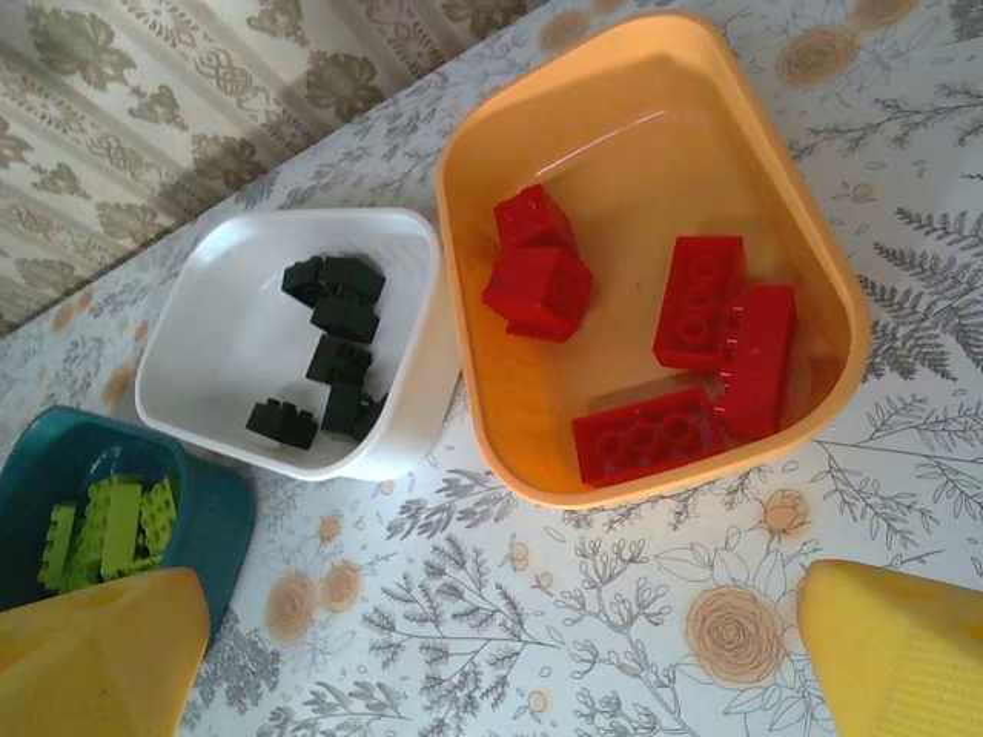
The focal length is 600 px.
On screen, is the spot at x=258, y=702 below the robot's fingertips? Yes.
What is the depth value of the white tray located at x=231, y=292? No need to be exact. Roughly 47 cm from the viewpoint.
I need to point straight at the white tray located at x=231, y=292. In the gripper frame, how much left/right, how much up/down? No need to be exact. Move 21 cm to the left and 7 cm down.
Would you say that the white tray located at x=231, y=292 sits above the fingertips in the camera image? Yes.
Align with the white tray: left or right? I'd say left.
